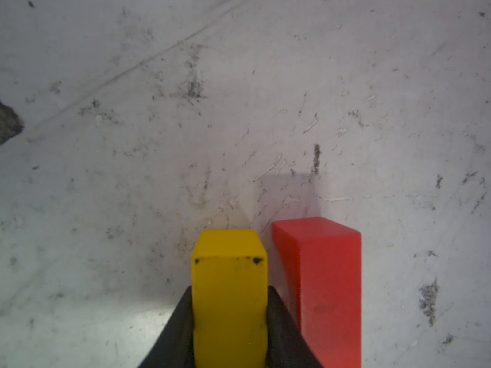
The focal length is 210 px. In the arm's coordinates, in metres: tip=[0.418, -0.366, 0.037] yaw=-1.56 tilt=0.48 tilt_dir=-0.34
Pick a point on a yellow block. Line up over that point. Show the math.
Yellow block: at (229, 280)
Where the gripper would land: (230, 301)
Offset right in the picture ≈ -0.004 m
Offset up in the picture ≈ 0.017 m
Picture right, in the arm's axes = (cos(yaw), sin(yaw)) = (cos(-1.56), sin(-1.56)) = (0.011, -1.000)
Picture up, in the arm's axes = (-sin(yaw), cos(yaw)) = (1.000, 0.011)
Move = offset right * picture right + offset up * picture up = -0.004 * (0.011, -1.000) + 0.017 * (1.000, 0.011) = (0.017, 0.004) m
Target = tip + move = (0.418, -0.366) + (0.017, 0.004) = (0.435, -0.362) m
Distance to move = sqrt(0.017^2 + 0.004^2) = 0.017 m
Already lined up (within 0.02 m)? 0.017 < 0.02, so yes
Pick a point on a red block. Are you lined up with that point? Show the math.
Red block: at (325, 286)
Where the gripper would land: (230, 301)
Offset right in the picture ≈ 0.037 m
Offset up in the picture ≈ 0.011 m
Picture right, in the arm's axes = (cos(yaw), sin(yaw)) = (cos(-1.56), sin(-1.56)) = (0.011, -1.000)
Picture up, in the arm's axes = (-sin(yaw), cos(yaw)) = (1.000, 0.011)
Move = offset right * picture right + offset up * picture up = 0.037 * (0.011, -1.000) + 0.011 * (1.000, 0.011) = (0.011, -0.037) m
Target = tip + move = (0.418, -0.366) + (0.011, -0.037) = (0.429, -0.403) m
Distance to move = sqrt(0.011^2 + (-0.037)^2) = 0.039 m
Lined up (within 0.02 m)? 0.039 >= 0.02, so no
